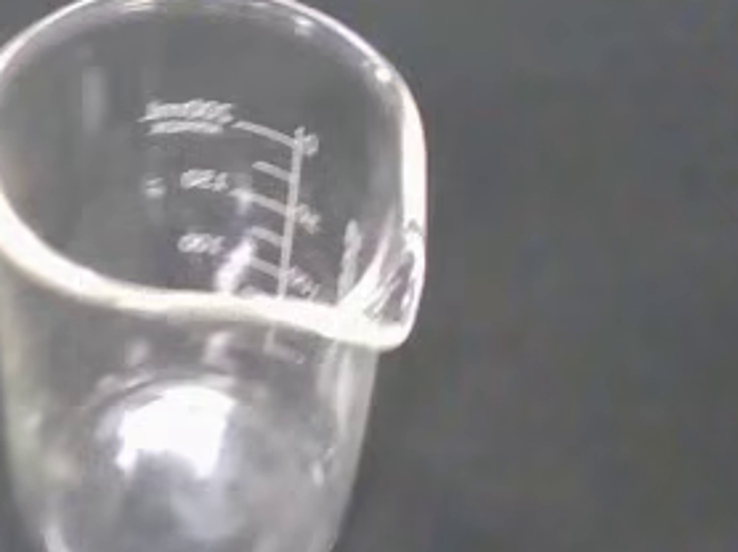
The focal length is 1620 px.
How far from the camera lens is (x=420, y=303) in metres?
0.35

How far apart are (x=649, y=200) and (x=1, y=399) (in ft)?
0.51

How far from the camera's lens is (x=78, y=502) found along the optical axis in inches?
11.80

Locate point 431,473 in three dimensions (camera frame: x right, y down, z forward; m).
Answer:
(0.013, 0.040, 0.323)

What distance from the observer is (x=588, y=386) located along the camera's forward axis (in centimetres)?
34.2

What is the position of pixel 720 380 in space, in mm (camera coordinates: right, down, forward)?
(75, 23, 348)

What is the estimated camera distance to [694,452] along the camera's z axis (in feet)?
1.10

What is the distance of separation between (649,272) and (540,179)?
0.115 feet

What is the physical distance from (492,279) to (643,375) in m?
0.04

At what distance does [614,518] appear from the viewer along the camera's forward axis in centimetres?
32.1

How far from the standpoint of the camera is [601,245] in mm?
370

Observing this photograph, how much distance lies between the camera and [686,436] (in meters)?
0.34

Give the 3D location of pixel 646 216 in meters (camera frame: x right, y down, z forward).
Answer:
(0.064, -0.014, 0.377)

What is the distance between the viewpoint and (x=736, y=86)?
410mm

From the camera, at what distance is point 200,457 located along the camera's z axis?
307mm
